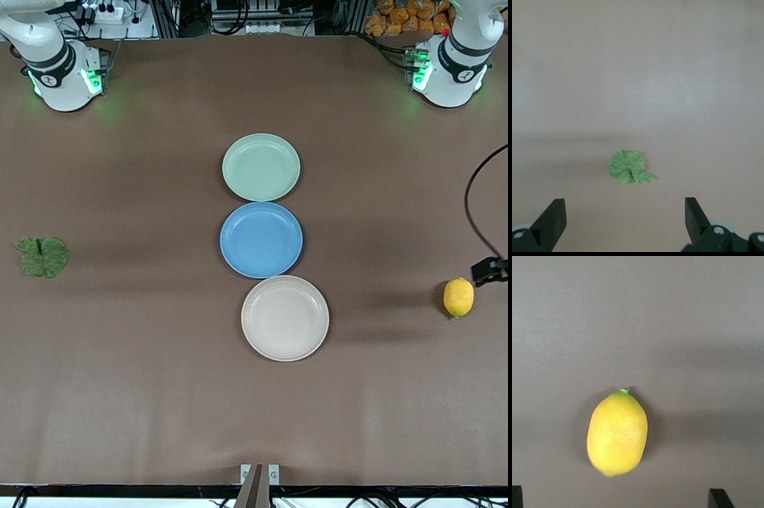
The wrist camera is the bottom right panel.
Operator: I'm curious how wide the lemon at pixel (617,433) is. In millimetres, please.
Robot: 62
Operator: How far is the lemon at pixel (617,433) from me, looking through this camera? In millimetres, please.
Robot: 315
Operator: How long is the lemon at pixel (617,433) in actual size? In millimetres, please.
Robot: 95
